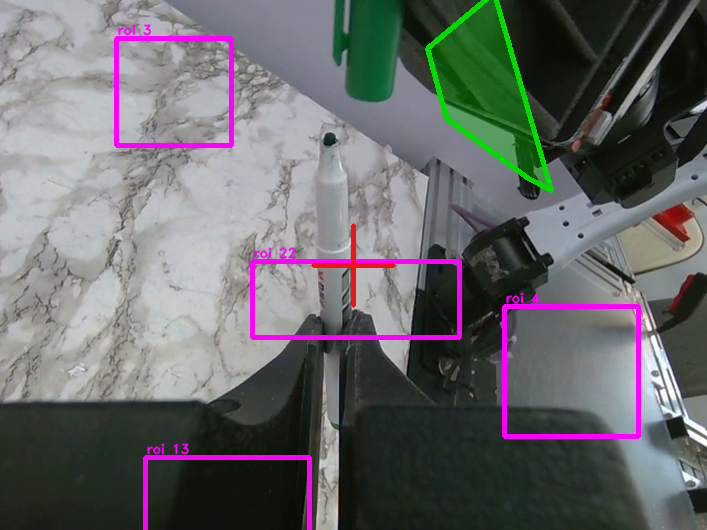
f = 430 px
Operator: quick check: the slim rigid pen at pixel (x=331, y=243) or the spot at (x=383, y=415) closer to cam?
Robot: spot at (x=383, y=415)
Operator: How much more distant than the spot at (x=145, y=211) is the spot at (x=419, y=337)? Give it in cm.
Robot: 10.1
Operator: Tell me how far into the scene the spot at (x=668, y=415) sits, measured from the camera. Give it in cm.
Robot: 72.0
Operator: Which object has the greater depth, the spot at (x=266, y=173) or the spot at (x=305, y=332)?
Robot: spot at (x=266, y=173)
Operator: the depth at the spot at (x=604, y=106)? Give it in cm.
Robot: 13.6
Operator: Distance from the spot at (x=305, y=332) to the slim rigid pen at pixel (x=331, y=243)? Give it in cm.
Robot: 2.8
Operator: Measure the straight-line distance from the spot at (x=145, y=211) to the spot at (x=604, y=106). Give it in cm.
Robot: 38.1
